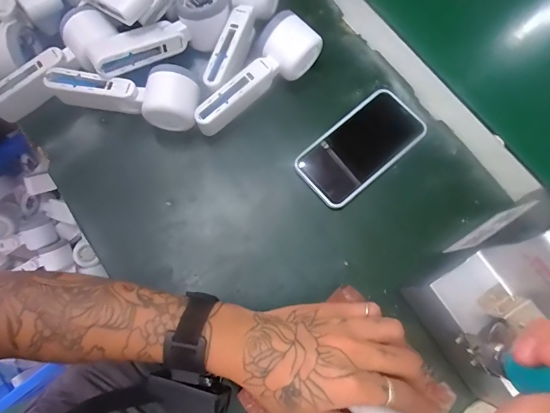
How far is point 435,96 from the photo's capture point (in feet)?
1.437

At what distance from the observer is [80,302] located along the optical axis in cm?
29.2

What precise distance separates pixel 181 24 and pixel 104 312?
1.024ft

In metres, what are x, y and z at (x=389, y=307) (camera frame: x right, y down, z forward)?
(0.117, 0.103, 0.381)

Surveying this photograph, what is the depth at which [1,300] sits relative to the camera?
276mm

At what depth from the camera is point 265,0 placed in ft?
1.337

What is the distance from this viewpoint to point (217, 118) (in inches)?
15.20

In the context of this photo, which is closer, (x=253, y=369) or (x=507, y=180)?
(x=253, y=369)

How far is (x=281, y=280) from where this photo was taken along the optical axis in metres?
0.376

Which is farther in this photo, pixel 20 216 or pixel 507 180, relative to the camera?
pixel 20 216

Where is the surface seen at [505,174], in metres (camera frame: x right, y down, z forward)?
(0.248, -0.035, 0.406)

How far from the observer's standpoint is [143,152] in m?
0.400

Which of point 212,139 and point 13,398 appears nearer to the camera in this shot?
point 212,139

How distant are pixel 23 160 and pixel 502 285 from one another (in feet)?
2.705

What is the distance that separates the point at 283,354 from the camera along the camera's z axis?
279 mm

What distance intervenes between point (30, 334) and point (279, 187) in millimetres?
263

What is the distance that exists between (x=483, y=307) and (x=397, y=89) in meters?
0.251

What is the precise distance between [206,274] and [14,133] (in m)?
0.570

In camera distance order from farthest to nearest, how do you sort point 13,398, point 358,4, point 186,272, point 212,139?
point 13,398, point 358,4, point 212,139, point 186,272

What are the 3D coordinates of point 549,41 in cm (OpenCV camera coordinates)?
(42.8, -25.8, 58.7)

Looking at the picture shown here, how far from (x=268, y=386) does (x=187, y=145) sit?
0.264 m

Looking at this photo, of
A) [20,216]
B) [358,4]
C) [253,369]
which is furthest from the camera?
[20,216]

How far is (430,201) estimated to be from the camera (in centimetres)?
41.2
